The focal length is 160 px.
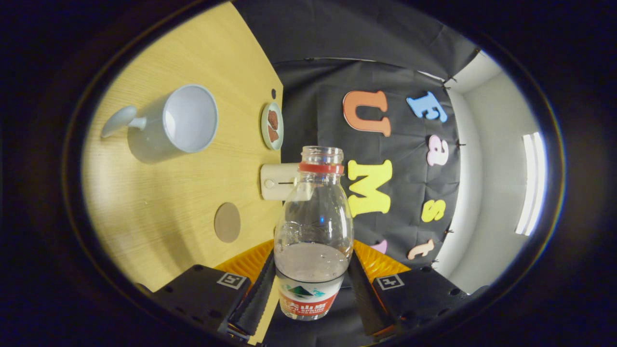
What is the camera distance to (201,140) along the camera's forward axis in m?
0.120

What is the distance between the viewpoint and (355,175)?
828 mm

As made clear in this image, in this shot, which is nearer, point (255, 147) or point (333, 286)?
point (333, 286)

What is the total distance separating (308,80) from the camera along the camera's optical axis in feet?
2.433

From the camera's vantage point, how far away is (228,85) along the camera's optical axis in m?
0.259

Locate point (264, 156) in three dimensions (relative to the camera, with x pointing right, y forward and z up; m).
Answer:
(-0.173, 0.539, 0.095)

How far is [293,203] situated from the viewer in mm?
103

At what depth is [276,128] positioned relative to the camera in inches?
24.23

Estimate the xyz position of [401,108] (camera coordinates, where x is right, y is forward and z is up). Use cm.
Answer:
(55.8, 79.6, 51.7)

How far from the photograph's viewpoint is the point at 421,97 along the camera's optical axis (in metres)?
0.789

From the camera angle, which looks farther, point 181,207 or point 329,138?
point 329,138

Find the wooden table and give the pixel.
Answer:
[158,211]

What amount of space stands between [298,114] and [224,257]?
77.6 cm

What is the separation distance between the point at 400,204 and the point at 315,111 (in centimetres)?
81.1

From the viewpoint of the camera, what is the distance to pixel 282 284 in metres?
0.099

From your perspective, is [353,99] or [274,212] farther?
[353,99]

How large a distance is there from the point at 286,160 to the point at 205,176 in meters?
0.575

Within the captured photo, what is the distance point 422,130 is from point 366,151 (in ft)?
1.573
